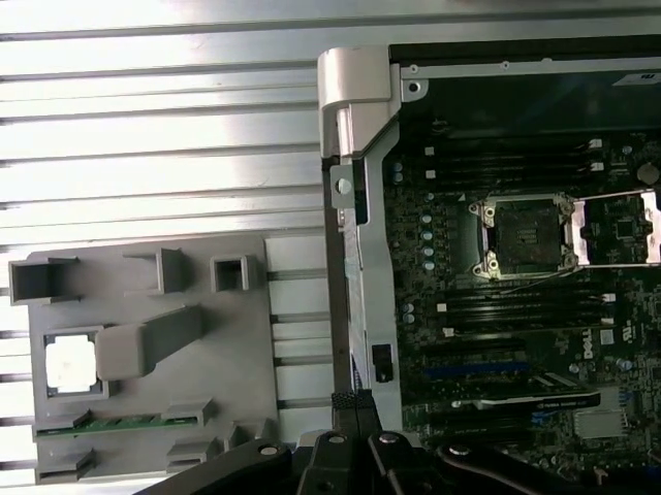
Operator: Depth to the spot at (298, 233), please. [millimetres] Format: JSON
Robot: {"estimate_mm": 383}
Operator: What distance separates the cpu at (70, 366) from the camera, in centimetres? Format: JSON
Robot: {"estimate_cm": 35.4}
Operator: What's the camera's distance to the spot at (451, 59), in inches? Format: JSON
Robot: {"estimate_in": 8.5}
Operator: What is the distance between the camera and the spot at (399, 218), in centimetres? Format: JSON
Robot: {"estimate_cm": 36.5}
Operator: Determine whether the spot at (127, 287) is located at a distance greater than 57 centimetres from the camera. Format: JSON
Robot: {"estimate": false}
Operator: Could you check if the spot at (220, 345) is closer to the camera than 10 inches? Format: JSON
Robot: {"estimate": false}
